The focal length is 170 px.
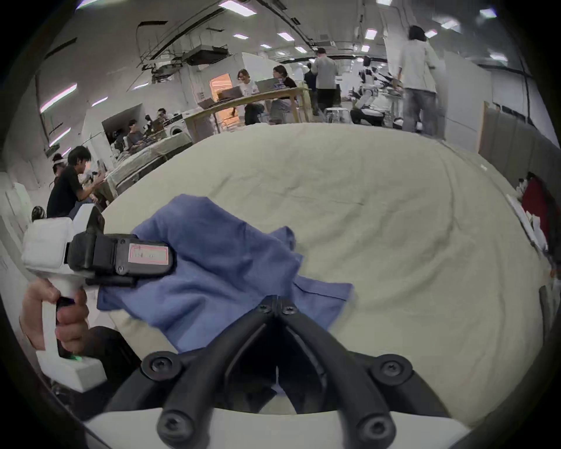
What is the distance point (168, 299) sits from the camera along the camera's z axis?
0.462 ft

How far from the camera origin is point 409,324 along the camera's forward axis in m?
0.117

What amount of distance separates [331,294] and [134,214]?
1.800 feet

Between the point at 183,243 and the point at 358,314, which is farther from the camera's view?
the point at 183,243

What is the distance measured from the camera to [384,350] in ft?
0.351

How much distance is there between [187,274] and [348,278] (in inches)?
7.16

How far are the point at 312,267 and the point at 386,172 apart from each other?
1.032 feet

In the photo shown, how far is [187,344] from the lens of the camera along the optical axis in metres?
0.115

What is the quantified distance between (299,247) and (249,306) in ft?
0.336

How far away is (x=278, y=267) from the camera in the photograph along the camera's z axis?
0.554 ft

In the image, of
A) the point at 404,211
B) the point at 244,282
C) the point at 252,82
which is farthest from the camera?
the point at 252,82

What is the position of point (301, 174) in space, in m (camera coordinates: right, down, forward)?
(0.050, -0.117, 0.371)

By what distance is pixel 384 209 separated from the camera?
0.246m

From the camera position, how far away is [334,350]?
54 millimetres

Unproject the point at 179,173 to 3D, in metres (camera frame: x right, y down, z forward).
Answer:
(-0.398, -0.203, 0.558)

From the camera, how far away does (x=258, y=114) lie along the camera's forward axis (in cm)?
229.8

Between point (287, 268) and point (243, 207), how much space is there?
0.569ft

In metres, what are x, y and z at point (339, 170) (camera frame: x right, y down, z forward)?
(0.139, -0.128, 0.362)

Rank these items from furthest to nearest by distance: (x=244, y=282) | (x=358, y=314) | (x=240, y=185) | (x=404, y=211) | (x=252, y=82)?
(x=252, y=82)
(x=240, y=185)
(x=404, y=211)
(x=244, y=282)
(x=358, y=314)

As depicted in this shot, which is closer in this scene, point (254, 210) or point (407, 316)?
point (407, 316)

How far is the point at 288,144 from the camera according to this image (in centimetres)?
56.9

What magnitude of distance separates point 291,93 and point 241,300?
75.12 inches
